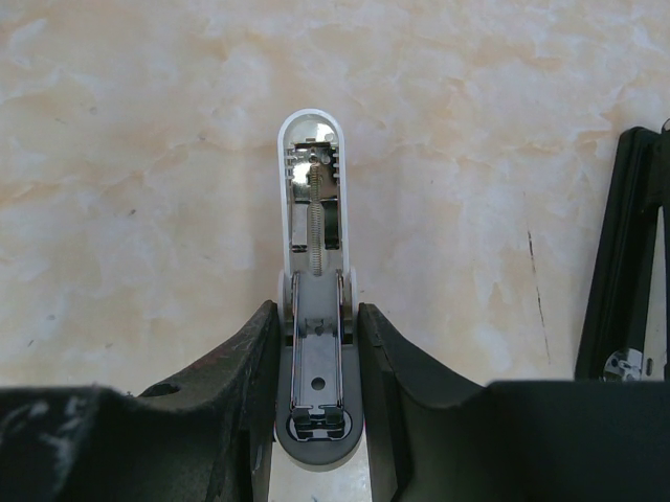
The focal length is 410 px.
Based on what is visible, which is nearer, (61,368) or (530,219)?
(61,368)

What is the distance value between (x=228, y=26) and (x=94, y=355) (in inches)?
6.52

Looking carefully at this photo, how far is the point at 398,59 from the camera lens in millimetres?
213

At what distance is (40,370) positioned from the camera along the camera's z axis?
166mm

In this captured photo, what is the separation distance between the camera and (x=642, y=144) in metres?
0.215

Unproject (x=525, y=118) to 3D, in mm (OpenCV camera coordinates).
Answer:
(103, -73, 220)

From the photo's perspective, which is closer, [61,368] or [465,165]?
[61,368]

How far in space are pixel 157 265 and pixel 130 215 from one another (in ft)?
0.083

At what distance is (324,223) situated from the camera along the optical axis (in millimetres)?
142

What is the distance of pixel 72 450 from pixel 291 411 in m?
0.094

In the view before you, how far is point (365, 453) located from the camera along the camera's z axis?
18.1cm

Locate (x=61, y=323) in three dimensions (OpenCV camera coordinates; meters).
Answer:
(-0.114, 0.029, 0.170)

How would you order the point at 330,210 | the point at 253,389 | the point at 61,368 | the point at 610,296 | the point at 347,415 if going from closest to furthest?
the point at 253,389, the point at 347,415, the point at 330,210, the point at 61,368, the point at 610,296

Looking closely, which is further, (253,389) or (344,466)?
(344,466)

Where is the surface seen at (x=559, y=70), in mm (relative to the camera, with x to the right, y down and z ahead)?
(126, -103, 228)

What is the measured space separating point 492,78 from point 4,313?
257mm

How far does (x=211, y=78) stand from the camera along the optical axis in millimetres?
196

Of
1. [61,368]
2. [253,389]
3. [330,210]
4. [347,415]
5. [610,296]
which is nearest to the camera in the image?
[253,389]

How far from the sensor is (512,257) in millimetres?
206

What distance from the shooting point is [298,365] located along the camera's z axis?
0.418 ft

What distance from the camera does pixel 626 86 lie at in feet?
0.766

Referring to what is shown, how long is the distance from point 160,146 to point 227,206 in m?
0.041

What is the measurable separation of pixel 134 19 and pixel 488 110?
18.3 cm
